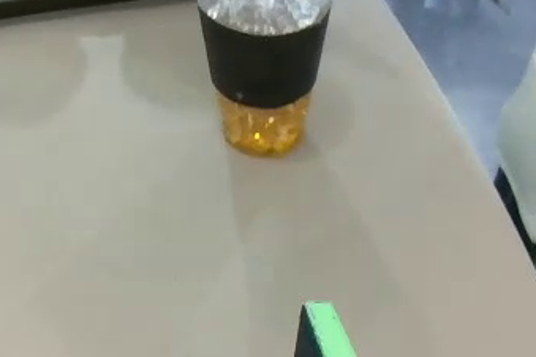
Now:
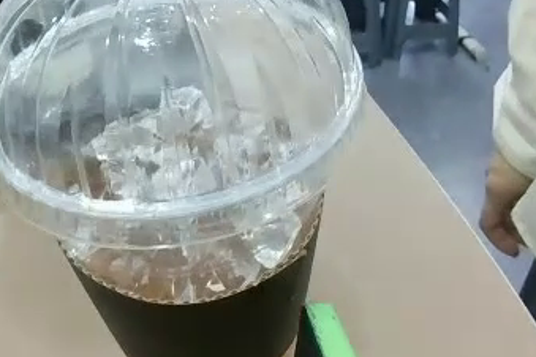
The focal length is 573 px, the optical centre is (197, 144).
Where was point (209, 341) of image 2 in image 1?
[271, 63]
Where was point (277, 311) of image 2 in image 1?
[305, 54]
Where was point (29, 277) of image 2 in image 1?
[141, 71]
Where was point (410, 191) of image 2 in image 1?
[393, 47]
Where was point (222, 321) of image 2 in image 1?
[280, 49]
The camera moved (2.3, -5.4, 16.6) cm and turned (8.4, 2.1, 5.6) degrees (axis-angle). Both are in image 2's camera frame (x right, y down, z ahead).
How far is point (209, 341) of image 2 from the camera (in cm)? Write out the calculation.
Same point in image 1: (271, 63)
Lens distortion: too large to triangulate
Depth ≈ 14.5 cm
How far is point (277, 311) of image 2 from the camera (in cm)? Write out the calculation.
Same point in image 1: (305, 54)
Lens distortion: too large to triangulate
Depth ≈ 14.8 cm
